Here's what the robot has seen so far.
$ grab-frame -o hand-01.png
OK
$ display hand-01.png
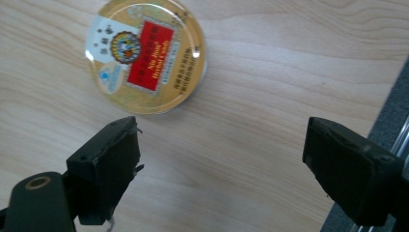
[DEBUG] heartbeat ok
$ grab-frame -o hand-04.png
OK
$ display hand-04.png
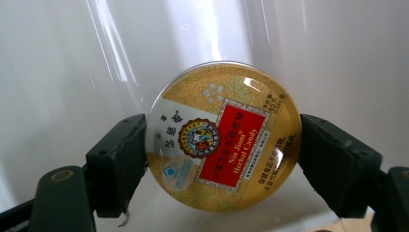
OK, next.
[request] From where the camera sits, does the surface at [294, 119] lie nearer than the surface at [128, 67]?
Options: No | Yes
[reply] Yes
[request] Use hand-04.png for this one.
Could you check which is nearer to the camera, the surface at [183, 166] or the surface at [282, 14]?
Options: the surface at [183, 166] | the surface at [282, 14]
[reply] the surface at [183, 166]
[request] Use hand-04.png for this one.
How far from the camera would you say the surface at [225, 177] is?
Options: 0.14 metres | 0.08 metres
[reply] 0.08 metres
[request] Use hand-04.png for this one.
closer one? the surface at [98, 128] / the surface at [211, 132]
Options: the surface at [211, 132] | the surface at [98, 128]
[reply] the surface at [211, 132]
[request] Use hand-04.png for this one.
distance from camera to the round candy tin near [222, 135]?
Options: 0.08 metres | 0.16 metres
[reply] 0.08 metres
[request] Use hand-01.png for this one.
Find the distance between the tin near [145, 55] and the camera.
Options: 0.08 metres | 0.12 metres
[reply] 0.12 metres
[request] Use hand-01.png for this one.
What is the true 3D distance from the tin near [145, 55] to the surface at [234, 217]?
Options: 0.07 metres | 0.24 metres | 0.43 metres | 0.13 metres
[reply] 0.13 metres
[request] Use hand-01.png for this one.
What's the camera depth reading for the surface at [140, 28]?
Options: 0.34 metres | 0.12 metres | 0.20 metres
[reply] 0.12 metres
